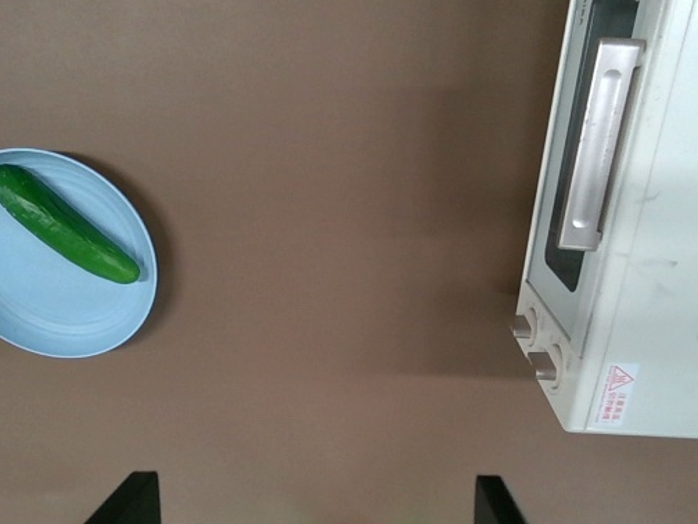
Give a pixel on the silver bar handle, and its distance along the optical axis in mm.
(600,143), 340 mm
